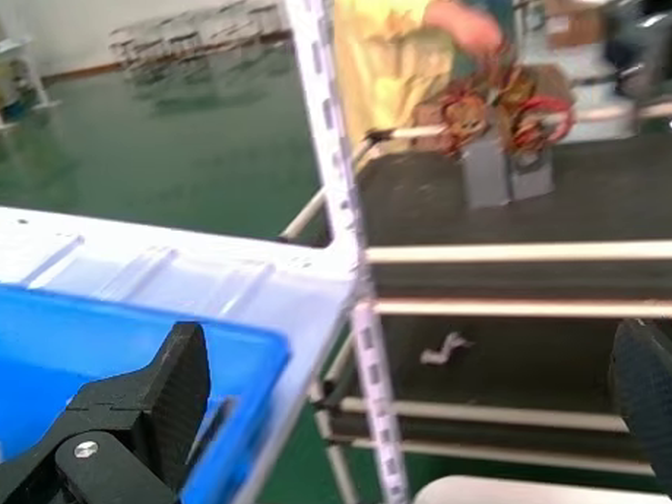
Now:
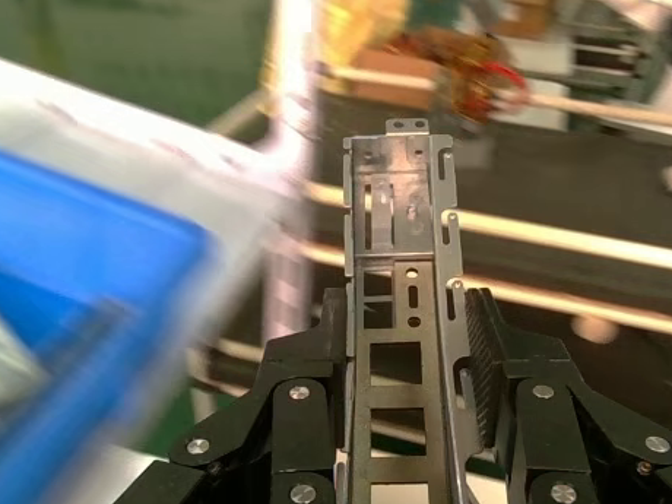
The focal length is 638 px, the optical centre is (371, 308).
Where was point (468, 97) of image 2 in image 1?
[517, 133]
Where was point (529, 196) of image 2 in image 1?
[595, 211]
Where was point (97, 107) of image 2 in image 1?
[196, 241]
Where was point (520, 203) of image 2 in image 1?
[587, 221]
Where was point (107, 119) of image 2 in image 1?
[205, 249]
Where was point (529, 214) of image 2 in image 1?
[597, 229]
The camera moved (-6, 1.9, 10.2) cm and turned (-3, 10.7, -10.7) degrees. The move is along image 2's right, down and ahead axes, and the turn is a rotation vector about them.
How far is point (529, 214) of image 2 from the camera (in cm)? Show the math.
In image 1: (597, 229)
Lens distortion: small
Corrected for the turn = (597, 229) rotated by (3, -10.7, 10.7) degrees = (485, 230)
Disparity in x = 485 - 529 = -44 px
Pixels from centre = 485 - 371 = 114 px
Depth = (focal length * move right - pixels from centre * move ahead) / disparity = (638 * (-6) - 114 * 10.2) / (-44) = (-3828 - 1162.8) / (-44) = -4990.8 / (-44) = 113.4 cm
